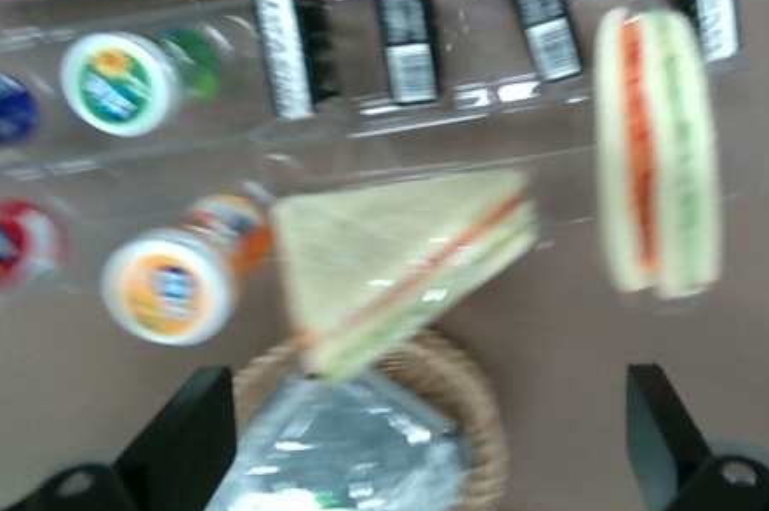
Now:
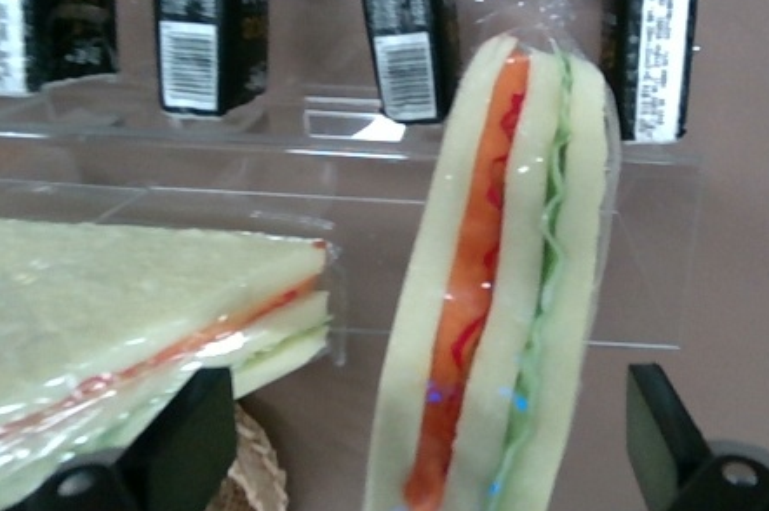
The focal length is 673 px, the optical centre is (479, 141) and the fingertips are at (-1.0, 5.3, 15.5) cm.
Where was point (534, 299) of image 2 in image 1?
[680, 152]
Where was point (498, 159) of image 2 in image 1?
[634, 80]
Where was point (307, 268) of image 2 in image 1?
[515, 185]
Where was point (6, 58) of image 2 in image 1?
[291, 94]
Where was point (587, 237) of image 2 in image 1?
[701, 113]
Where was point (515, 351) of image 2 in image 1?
[678, 182]
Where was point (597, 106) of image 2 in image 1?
[686, 37]
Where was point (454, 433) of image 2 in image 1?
[654, 230]
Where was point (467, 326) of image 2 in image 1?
[645, 175]
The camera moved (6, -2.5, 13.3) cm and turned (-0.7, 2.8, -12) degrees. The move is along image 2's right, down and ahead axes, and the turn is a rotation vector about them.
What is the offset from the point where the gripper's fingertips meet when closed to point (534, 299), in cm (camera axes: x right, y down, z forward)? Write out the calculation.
Same point in image 1: (680, 152)
Lens distortion: small
With the camera's turn undone = (680, 152) rotated by (0.7, -2.8, 12) degrees = (639, 181)
Disparity in y = 181 - 299 = -118 px
Pixels from centre = 181 - 141 = 40 px
Depth = (focal length · move down - pixels from centre · move ahead) / disparity = (673 · (-2.5) - 40 · 13.3) / (-118) = (-1682.5 - 532) / (-118) = -2214.5 / (-118) = 18.8 cm
Right of the camera = (x - centre x) · depth / focal length = (534 - 479) · 18.8 / 673 = 1.5 cm
Down from the camera = (y - centre y) · depth / focal length = (299 - 141) · 18.8 / 673 = 4.4 cm
Offset = (right, down, depth) - fingertips = (1.5, 4.4, 18.8) - (-1.0, 5.3, 15.5) = (2.5, -0.9, 3.3) cm
Would closing now pinch that exact spot? no
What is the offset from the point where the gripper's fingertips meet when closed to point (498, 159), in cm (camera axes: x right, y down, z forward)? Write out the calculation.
Same point in image 1: (634, 80)
Lens distortion: small
With the camera's turn undone = (634, 80) rotated by (0.7, -2.8, 12) degrees = (610, 102)
Disparity in x = 610 - 498 = 112 px
Pixels from centre = 610 - 479 = 131 px
Depth = (focal length · move right - pixels from centre · move ahead) / disparity = (673 · 6 - 131 · 13.3) / 112 = (4038 - 1742.3) / 112 = 2295.7 / 112 = 20.5 cm
Right of the camera = (x - centre x) · depth / focal length = (498 - 479) · 20.5 / 673 = 0.6 cm
Down from the camera = (y - centre y) · depth / focal length = (159 - 141) · 20.5 / 673 = 0.5 cm
Offset = (right, down, depth) - fingertips = (0.6, 0.5, 20.5) - (-1.0, 5.3, 15.5) = (1.6, -4.8, 5.0) cm
Would closing now pinch that exact spot? no
